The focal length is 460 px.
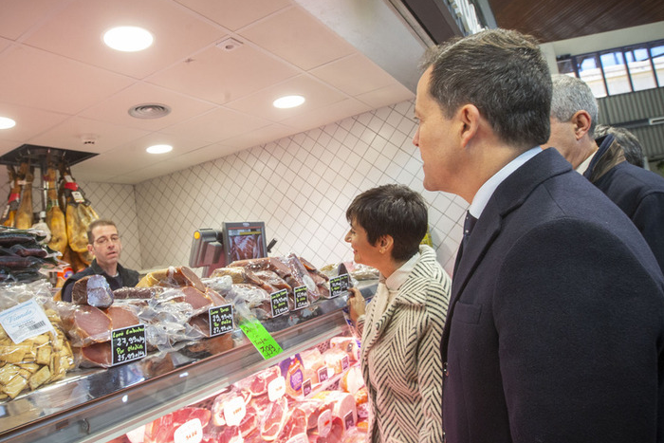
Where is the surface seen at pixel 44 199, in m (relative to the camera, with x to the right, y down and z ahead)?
(-2.84, -0.21, 4.23)

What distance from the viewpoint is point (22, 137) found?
152 inches

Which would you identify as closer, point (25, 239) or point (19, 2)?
point (25, 239)

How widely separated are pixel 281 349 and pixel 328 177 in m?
3.73

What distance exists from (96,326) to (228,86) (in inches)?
112

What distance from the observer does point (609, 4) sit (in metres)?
7.97

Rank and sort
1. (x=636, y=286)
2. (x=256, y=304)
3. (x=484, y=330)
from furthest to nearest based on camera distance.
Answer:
(x=256, y=304) > (x=484, y=330) > (x=636, y=286)

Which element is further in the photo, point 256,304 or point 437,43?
point 437,43

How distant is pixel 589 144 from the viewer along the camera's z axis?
2203mm

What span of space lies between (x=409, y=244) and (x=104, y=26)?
201cm

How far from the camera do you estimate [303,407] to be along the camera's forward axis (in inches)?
83.0

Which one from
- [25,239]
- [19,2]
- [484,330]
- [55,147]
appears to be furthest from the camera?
[55,147]

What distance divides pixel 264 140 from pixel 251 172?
0.47 meters

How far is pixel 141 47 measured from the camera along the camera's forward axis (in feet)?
8.78

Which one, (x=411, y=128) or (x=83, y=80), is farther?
(x=411, y=128)

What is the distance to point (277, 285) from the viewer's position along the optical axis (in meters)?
1.77

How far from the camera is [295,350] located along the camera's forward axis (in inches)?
64.1

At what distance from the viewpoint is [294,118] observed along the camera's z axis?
15.5 ft

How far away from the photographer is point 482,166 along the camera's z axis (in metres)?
0.98

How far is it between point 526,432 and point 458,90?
640 mm

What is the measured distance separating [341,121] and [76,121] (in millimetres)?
2691

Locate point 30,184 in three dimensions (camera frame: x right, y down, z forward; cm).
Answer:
(-293, -36, 415)

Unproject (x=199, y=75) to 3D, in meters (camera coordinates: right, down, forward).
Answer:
(-0.97, -1.06, 3.24)
